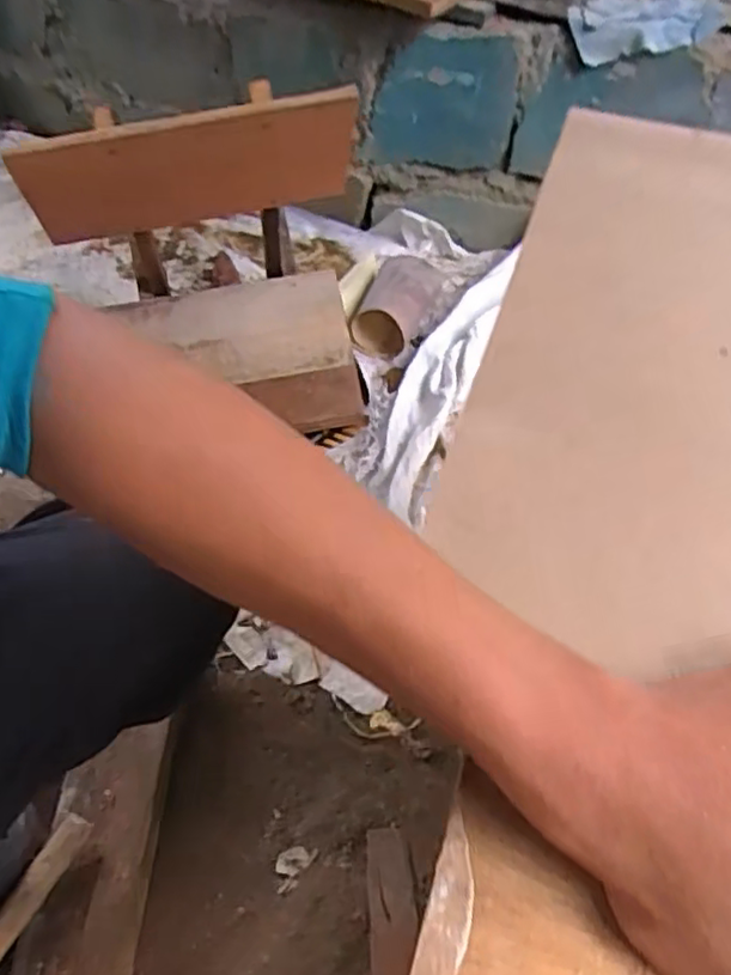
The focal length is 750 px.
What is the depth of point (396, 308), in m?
1.157
